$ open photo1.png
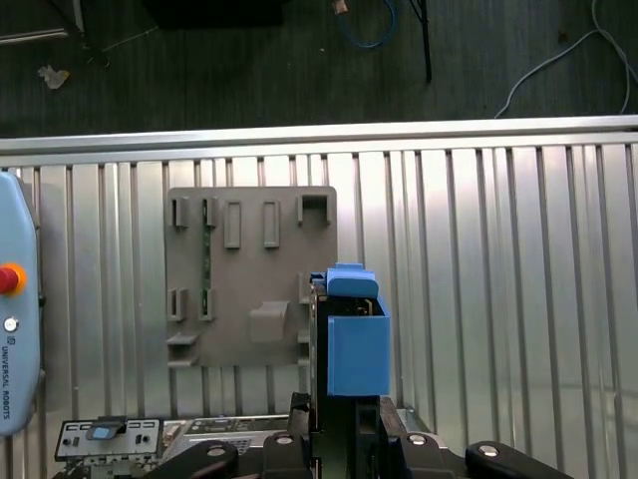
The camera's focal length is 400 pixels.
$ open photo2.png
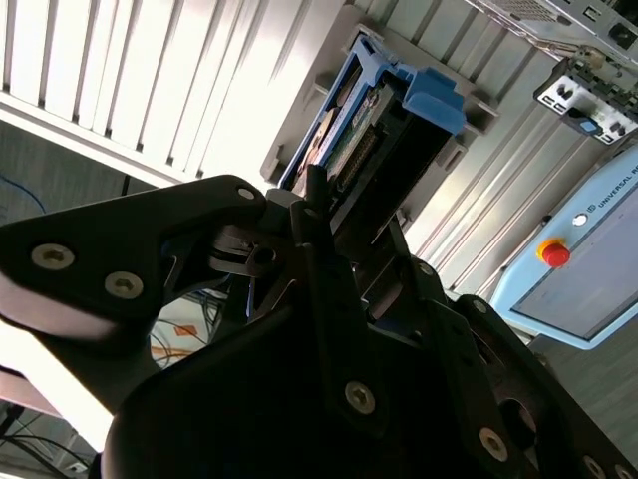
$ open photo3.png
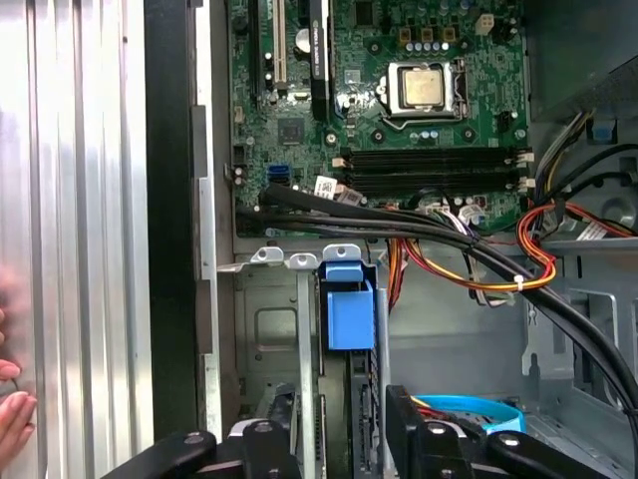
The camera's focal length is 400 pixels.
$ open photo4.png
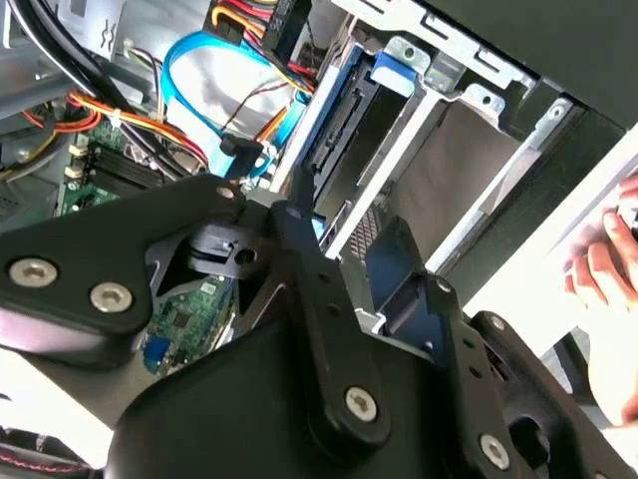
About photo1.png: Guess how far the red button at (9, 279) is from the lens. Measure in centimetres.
42.0 cm
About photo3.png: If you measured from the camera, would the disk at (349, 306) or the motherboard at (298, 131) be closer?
the disk
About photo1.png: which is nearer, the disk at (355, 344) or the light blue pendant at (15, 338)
the disk
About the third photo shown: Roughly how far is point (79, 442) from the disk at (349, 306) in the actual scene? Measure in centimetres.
30.2 cm
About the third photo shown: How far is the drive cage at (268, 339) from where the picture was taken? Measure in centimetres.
33.1 cm
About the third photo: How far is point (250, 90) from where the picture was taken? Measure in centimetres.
32.1 cm
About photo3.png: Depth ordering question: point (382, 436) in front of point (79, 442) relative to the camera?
yes
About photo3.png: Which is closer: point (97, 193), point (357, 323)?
point (357, 323)
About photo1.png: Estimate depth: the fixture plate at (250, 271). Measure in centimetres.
47.7 cm
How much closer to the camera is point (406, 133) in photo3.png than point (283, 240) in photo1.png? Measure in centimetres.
15.7 cm
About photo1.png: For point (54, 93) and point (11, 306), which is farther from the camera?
point (54, 93)
